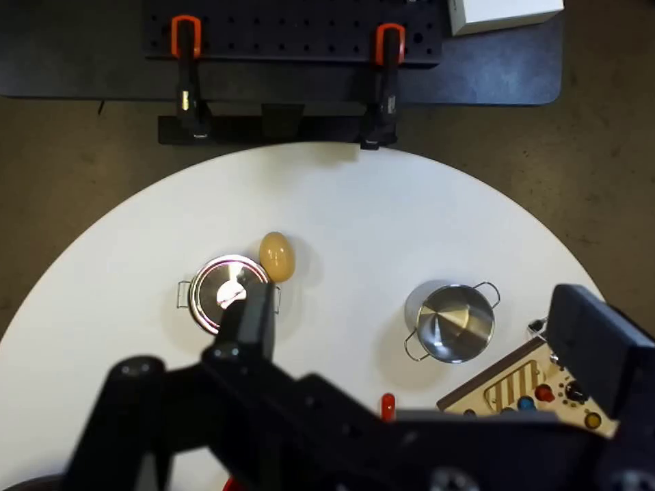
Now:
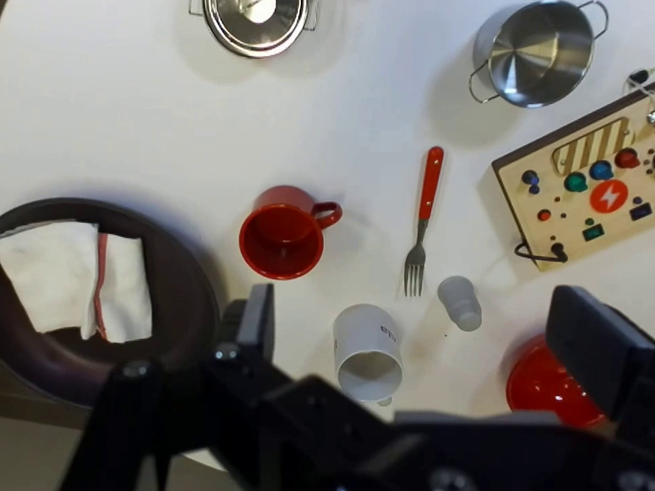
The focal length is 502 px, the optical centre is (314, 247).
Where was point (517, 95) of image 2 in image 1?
[443, 348]
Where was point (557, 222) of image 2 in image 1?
hidden
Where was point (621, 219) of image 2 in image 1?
hidden
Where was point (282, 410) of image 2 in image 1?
on the gripper
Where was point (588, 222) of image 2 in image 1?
hidden
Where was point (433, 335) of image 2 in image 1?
out of view
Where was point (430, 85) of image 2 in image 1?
[375, 344]
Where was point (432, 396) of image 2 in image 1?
out of view
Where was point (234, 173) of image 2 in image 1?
hidden
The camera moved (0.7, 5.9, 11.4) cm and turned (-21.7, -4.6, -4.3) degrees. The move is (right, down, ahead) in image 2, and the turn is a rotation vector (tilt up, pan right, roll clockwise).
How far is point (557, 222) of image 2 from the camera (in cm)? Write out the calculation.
In image 1: hidden, so can't triangulate
Estimated depth ≈ 58.5 cm
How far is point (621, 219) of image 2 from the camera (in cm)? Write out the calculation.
In image 1: hidden, so can't triangulate
Estimated depth ≈ 58.1 cm
